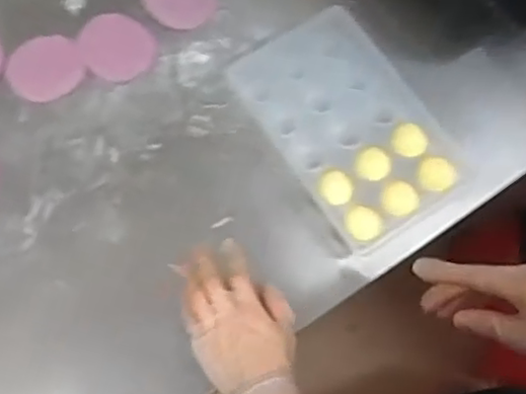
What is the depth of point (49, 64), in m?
0.72
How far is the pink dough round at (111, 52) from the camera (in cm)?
73.6
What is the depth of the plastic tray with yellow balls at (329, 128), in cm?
70.0
